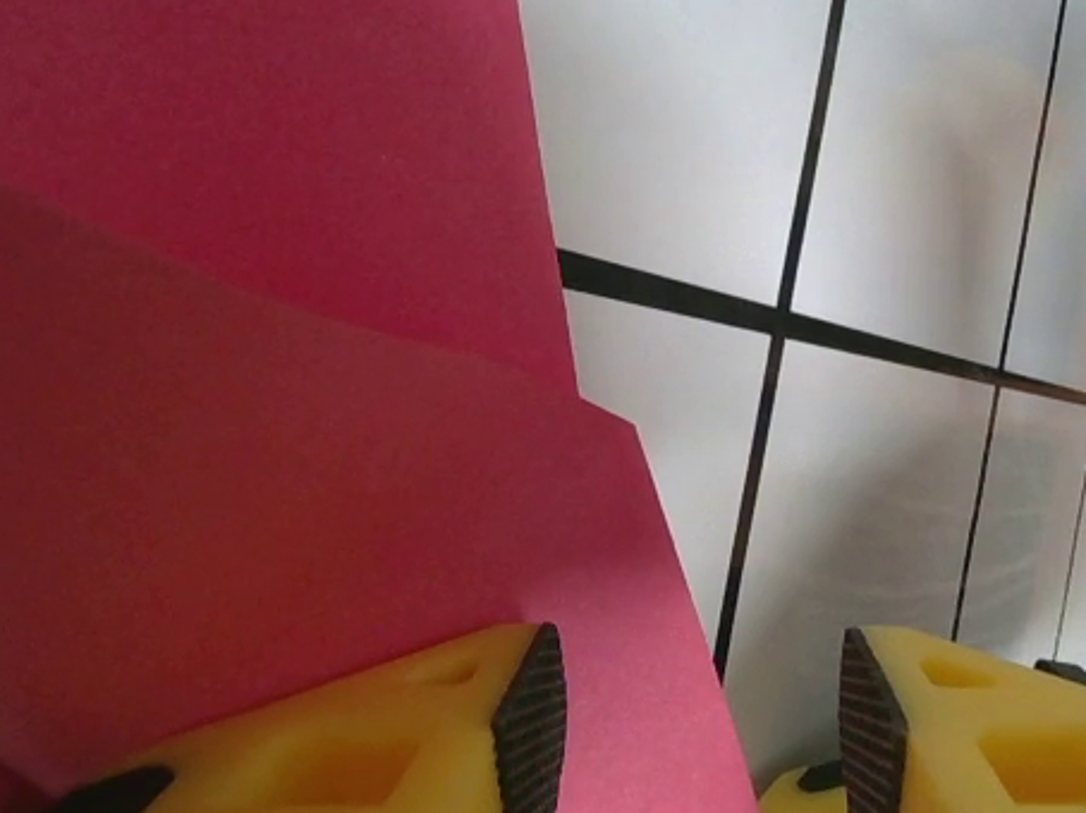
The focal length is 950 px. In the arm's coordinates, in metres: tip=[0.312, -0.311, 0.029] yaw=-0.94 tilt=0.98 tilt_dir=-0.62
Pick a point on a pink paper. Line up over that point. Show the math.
Pink paper: pixel (290, 108)
Where the gripper would land: (621, 636)
Gap right in the image ≈ -0.028 m
Gap up in the image ≈ 0.054 m
Image right, in the arm's axes = (cos(yaw), sin(yaw)) = (cos(-0.94), sin(-0.94)) = (0.590, -0.808)
Image up, in the arm's axes = (-sin(yaw), cos(yaw)) = (0.808, 0.590)
Move = gap right × image right + gap up × image up = -0.028 × (0.590, -0.808) + 0.054 × (0.808, 0.590) = (0.027, 0.054) m
Goal = tip + move = (0.312, -0.311) + (0.027, 0.054) = (0.339, -0.257) m
Length of the move = √(0.027² + 0.054²) = 0.060 m
Lined up already (within 0.02 m)? 0.060 ≥ 0.02, so no
